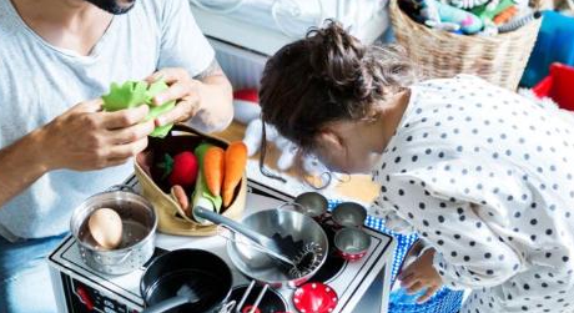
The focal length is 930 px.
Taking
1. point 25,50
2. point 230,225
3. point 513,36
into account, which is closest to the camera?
point 230,225

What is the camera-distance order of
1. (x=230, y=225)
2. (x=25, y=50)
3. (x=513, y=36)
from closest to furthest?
(x=230, y=225) < (x=25, y=50) < (x=513, y=36)

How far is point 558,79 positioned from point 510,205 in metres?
1.27

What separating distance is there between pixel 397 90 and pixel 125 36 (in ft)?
1.67

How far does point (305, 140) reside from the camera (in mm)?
1309

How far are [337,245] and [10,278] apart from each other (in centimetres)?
69

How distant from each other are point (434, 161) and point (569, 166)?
0.18 meters

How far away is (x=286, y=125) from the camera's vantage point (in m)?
1.30

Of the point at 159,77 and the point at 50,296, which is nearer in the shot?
the point at 159,77

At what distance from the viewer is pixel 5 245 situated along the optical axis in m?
1.69

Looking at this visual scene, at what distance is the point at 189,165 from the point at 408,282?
1.33ft

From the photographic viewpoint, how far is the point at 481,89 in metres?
1.33

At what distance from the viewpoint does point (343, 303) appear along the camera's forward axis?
48.7 inches

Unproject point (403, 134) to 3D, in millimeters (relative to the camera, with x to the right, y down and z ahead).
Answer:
(157, -31, 1283)

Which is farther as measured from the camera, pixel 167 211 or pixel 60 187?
pixel 60 187

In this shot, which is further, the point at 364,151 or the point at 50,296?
the point at 50,296

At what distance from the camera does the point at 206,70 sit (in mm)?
1710

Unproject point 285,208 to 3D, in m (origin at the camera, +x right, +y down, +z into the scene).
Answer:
(0.00, 0.07, 1.33)

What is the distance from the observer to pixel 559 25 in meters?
2.48

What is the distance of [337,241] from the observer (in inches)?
51.4

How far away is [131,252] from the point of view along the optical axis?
4.07ft

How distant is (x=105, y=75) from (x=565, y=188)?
75cm

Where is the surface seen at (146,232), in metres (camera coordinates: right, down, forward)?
(-0.20, 0.11, 1.31)
